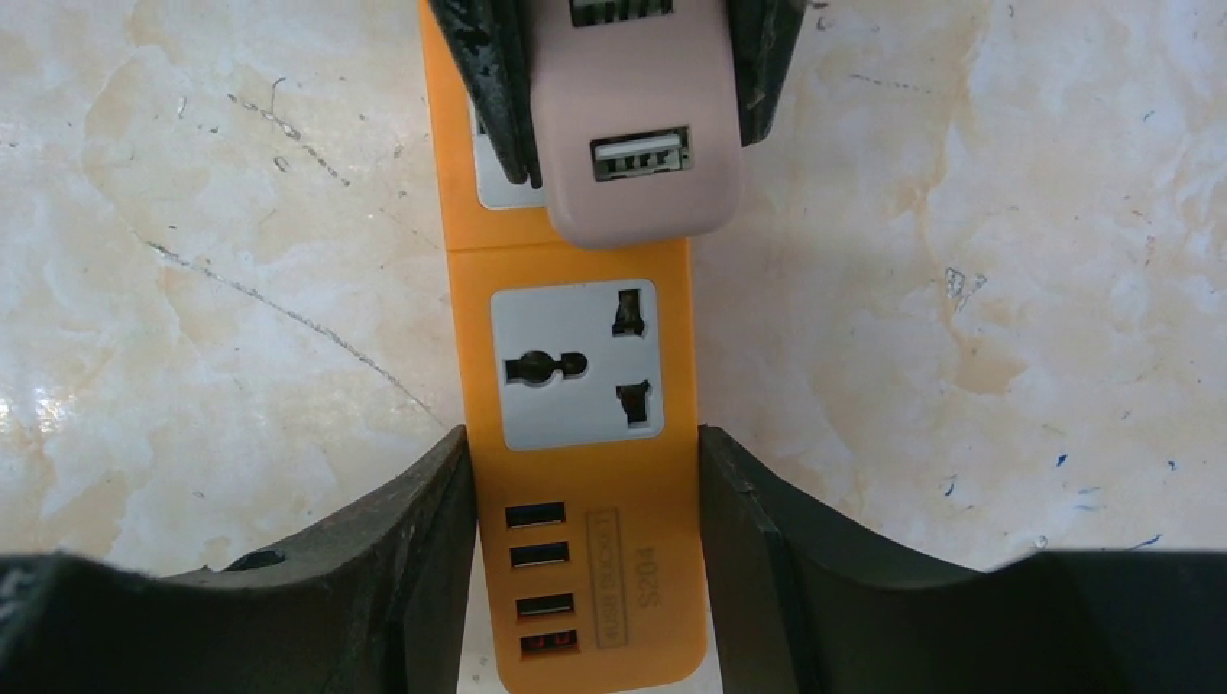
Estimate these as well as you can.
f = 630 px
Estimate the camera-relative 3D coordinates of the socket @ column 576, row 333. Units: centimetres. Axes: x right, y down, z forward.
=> [-0.8, -0.4, 12.6]
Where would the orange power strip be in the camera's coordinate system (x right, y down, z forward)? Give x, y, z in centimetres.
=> [-0.6, 3.3, 13.3]
